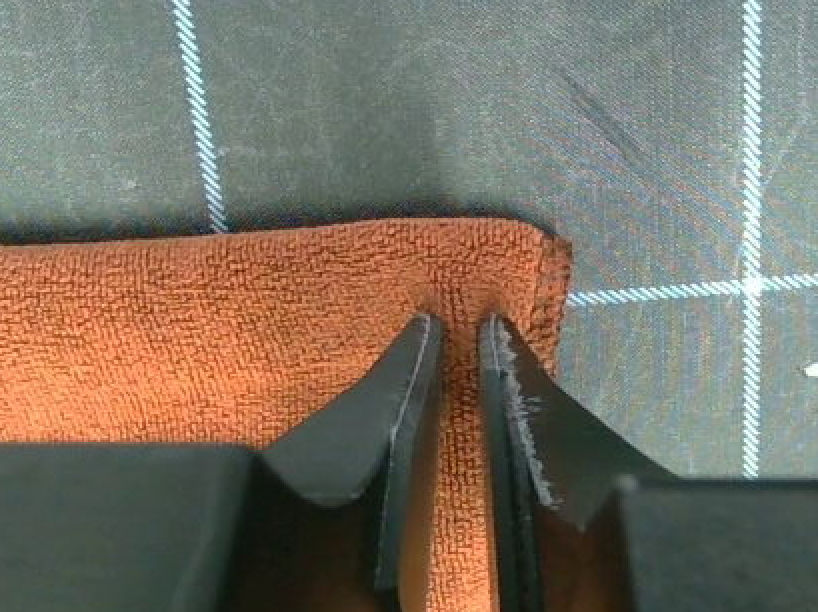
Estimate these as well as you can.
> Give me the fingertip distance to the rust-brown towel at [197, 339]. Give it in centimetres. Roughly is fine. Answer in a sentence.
From the end effector fingertips to the rust-brown towel at [197, 339] it is 5 cm.
